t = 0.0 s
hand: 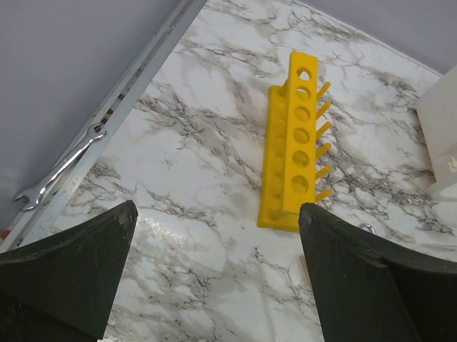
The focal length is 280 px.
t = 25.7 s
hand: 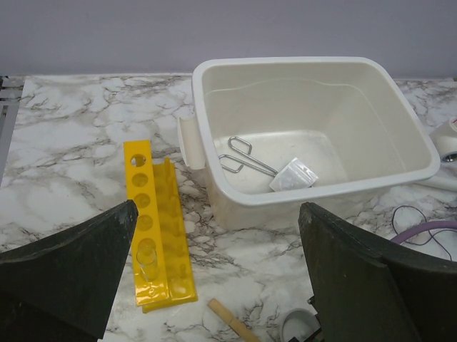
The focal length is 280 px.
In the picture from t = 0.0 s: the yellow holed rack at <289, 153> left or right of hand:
right
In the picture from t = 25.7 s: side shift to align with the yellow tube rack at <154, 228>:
9.3 cm to the left
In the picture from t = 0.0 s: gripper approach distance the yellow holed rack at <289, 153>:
15.1 cm
